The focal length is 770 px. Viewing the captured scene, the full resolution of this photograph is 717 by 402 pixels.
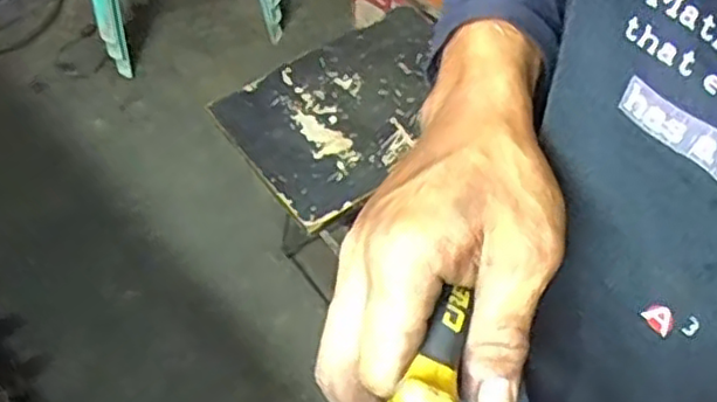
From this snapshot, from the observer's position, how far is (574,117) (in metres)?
0.308

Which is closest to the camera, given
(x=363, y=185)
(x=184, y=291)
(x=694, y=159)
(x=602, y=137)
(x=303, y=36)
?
(x=694, y=159)

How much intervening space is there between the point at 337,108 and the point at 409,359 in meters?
0.890

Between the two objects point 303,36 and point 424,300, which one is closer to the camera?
point 424,300

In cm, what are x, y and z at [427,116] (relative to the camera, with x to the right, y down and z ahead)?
(3.1, -3.8, 34.3)

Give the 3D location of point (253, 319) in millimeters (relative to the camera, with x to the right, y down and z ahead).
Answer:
(-203, 229, 1480)

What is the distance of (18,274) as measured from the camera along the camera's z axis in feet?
5.454

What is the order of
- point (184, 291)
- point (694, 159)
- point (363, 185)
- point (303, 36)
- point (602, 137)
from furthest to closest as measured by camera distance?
point (303, 36), point (184, 291), point (363, 185), point (602, 137), point (694, 159)

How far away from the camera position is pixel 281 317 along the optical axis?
1.486 metres

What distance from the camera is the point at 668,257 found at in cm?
30.6

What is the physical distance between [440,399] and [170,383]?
1.223 meters

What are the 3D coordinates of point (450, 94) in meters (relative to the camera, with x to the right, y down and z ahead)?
(0.041, -0.047, 0.337)

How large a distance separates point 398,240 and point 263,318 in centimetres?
123.9

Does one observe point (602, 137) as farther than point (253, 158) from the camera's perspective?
No

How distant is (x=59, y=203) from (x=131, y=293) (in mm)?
339

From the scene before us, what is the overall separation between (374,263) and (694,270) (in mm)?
125

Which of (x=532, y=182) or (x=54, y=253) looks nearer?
(x=532, y=182)

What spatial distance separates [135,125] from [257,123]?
0.922 meters

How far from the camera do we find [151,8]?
217.8cm

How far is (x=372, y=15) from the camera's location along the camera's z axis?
1542 millimetres

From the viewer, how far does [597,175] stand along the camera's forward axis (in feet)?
1.035

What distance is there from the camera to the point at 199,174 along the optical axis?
1.605m

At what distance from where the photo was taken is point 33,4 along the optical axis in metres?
2.151
